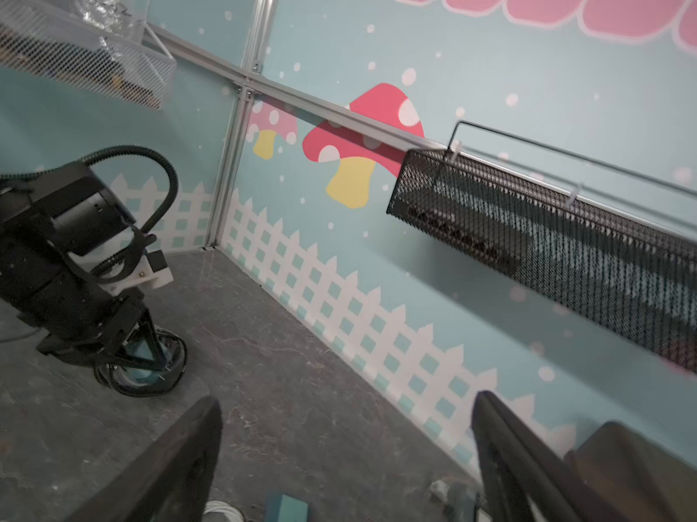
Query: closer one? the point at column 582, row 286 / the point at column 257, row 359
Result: the point at column 582, row 286
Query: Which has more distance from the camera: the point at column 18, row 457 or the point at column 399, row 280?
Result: the point at column 399, row 280
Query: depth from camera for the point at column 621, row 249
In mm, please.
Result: 269 millimeters
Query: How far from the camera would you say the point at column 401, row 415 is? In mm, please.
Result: 551 millimeters
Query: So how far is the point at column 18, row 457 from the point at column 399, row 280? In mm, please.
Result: 544 millimeters
